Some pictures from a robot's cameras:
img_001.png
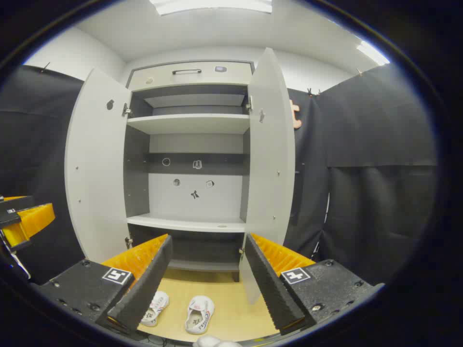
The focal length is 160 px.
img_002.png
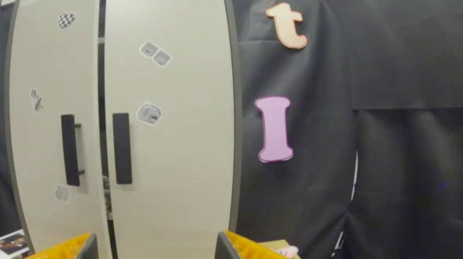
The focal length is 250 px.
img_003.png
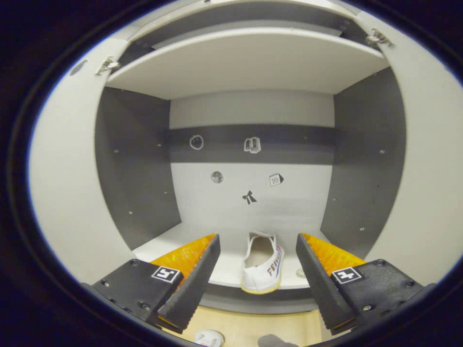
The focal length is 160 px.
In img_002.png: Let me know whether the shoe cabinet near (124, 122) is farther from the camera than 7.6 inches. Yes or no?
Yes
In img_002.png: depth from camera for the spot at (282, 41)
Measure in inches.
Somewhere near 42.1 inches.
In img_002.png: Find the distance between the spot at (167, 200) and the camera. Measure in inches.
Approximately 17.9 inches.
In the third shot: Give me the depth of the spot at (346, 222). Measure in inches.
The depth is 9.9 inches.
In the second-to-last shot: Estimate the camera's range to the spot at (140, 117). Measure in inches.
I'd estimate 16.5 inches.
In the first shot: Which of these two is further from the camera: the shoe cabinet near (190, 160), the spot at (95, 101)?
The shoe cabinet near (190, 160) lies farther out.
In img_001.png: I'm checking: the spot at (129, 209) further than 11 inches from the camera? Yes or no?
Yes
